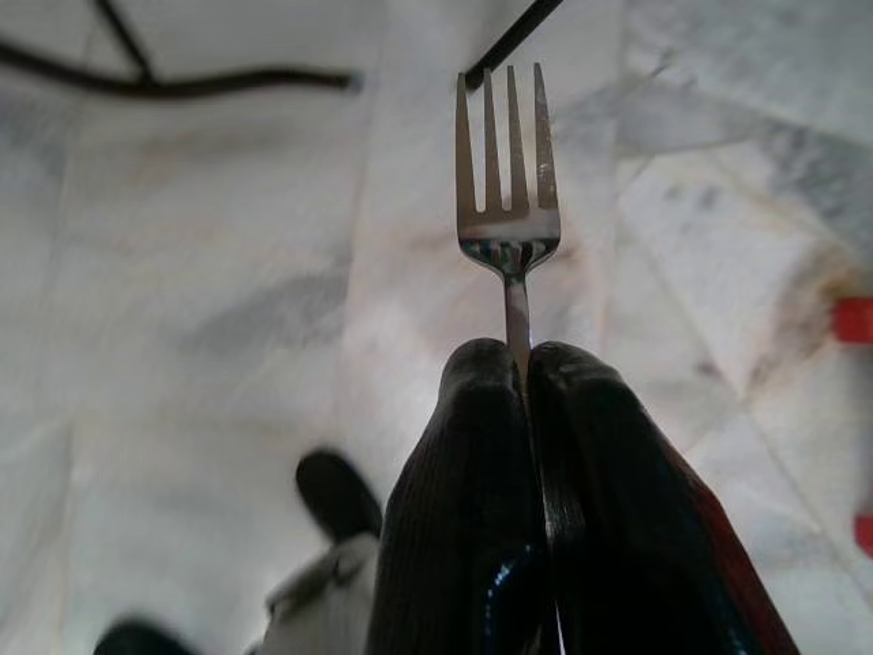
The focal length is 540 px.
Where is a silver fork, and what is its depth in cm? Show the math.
Position in the image: (510, 239)
Edges: (459, 234), (559, 223)
Apparent span = sqrt((559 - 459)^2 + (234 - 223)^2) = 101 px
Actual span ≈ 2.3 cm
Depth = focal length * actual span / apparent span = 540 * 2.3 / 101 = 12.3 cm
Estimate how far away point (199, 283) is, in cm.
62.3
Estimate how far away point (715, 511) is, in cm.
6.2
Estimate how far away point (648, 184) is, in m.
0.736
